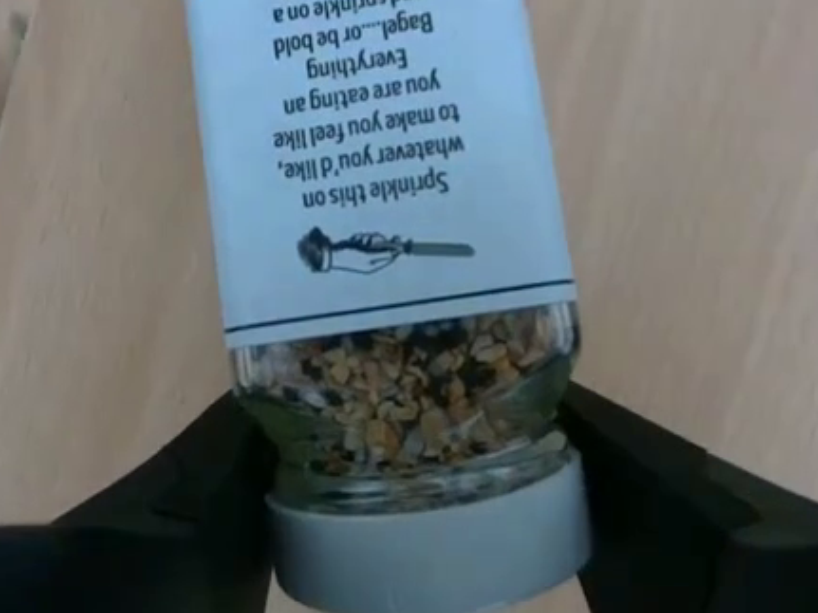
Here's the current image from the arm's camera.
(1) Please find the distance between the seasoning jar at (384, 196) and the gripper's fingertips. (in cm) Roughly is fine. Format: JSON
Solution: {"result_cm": 5}
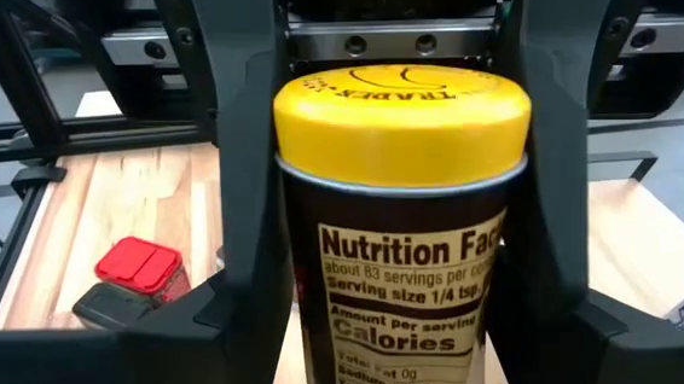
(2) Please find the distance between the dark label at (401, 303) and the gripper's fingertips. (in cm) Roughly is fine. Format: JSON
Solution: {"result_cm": 4}
